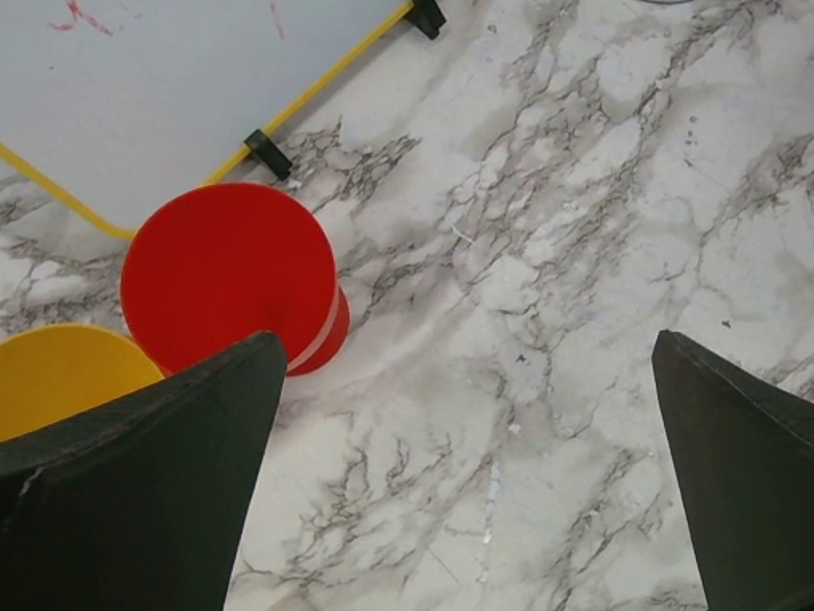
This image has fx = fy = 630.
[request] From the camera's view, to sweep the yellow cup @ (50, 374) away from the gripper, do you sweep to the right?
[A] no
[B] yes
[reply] A
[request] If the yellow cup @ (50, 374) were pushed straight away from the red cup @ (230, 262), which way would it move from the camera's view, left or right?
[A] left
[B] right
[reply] A
